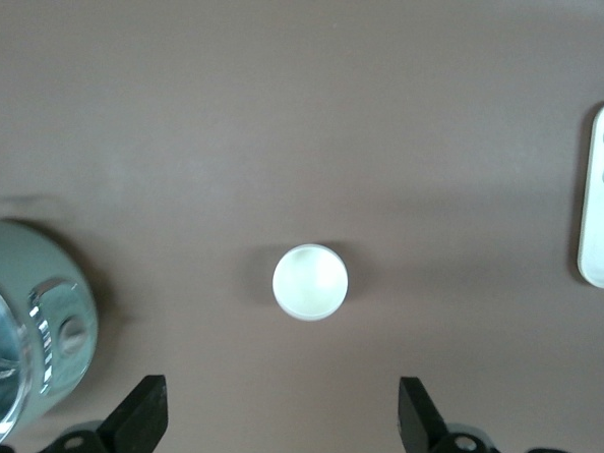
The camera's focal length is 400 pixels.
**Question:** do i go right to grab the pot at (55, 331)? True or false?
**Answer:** false

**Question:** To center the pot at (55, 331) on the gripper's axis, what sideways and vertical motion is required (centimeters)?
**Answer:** left by 24.7; down by 4.2

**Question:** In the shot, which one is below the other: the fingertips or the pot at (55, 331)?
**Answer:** the fingertips

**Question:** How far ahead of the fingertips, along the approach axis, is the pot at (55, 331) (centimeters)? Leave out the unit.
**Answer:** 23.1

